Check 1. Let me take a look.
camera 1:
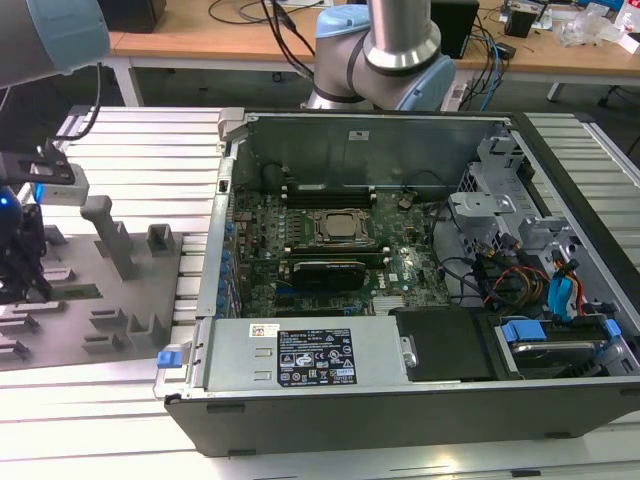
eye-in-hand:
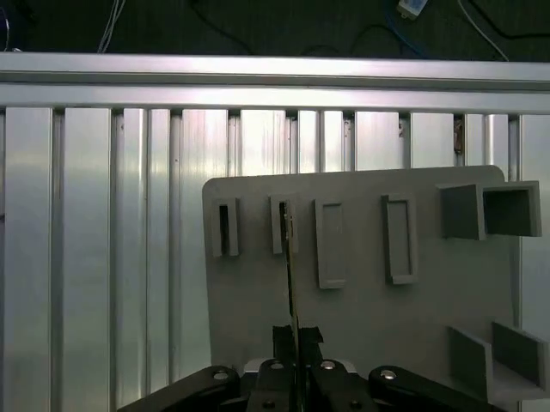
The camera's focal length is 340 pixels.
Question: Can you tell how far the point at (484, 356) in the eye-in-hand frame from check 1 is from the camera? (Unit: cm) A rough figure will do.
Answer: 19cm

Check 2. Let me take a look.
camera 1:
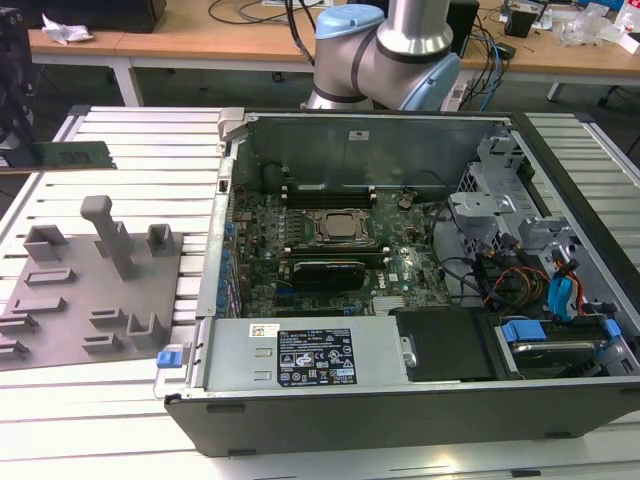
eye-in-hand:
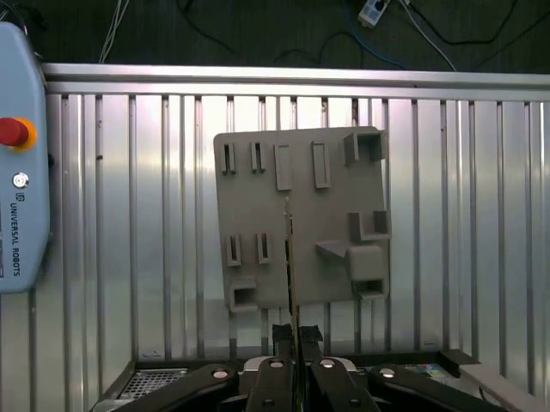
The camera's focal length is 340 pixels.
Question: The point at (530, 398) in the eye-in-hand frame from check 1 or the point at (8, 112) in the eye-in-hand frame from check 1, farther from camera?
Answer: the point at (8, 112) in the eye-in-hand frame from check 1

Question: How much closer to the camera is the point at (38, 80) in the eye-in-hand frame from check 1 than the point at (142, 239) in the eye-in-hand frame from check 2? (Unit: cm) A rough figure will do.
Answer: 18cm

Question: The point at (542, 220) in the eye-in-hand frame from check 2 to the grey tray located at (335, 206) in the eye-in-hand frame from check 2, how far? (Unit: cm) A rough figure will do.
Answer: 29cm

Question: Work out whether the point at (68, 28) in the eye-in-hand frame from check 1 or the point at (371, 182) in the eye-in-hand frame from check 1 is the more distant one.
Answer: the point at (68, 28) in the eye-in-hand frame from check 1

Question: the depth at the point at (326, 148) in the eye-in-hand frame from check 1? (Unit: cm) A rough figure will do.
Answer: 24cm

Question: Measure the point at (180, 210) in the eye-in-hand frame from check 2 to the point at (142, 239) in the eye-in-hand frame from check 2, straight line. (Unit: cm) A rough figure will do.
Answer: 6cm

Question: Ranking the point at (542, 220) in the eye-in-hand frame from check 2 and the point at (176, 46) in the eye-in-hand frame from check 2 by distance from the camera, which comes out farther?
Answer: the point at (176, 46) in the eye-in-hand frame from check 2

